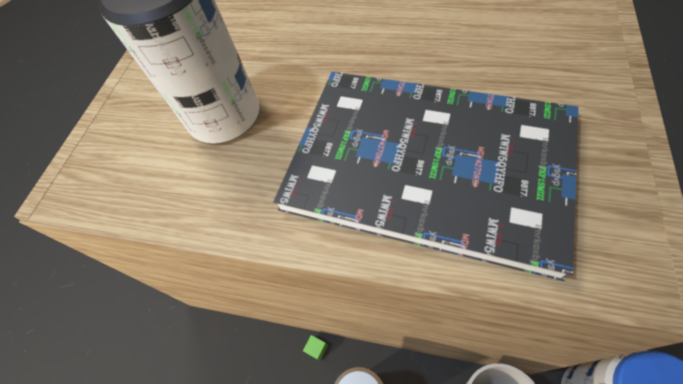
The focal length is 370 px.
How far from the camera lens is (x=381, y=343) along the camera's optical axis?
49.5 centimetres

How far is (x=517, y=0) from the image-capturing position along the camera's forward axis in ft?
1.194

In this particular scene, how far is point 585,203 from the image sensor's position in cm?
25.5

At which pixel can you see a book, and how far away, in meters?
(441, 171), 0.264 meters

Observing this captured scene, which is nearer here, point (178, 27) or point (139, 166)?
point (178, 27)

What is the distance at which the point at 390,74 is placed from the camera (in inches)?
13.19

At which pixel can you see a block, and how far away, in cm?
(315,347), 48.9 cm

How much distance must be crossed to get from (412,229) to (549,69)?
19.6cm

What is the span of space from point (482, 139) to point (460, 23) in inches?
5.88

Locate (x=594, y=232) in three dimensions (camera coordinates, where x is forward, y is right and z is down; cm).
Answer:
(24.4, 16.5, 2.7)

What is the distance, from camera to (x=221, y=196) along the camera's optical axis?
291 millimetres

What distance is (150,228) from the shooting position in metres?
0.285

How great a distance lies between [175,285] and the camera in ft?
1.381

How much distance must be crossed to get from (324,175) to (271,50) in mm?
169

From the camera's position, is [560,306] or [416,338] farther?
[416,338]

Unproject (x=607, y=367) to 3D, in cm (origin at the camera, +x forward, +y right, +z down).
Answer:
(36.4, 25.8, 17.1)

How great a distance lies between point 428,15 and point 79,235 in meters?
0.369

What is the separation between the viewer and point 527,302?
0.748 feet

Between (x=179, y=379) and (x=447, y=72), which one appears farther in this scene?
(x=179, y=379)
